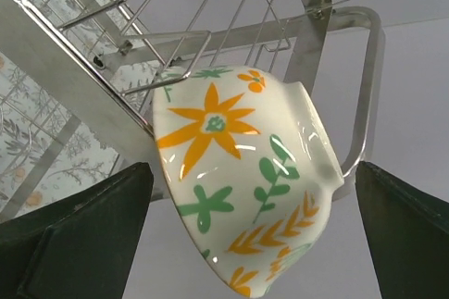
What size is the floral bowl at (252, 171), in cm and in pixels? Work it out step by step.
True span ~ 9.2 cm
Edge pixels: (206, 69), (292, 263)
Span in pixels = sqrt((292 - 206)**2 + (263 - 69)**2) = 212 px
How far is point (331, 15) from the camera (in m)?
0.347
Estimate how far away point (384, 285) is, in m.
0.113
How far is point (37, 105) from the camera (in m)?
0.464
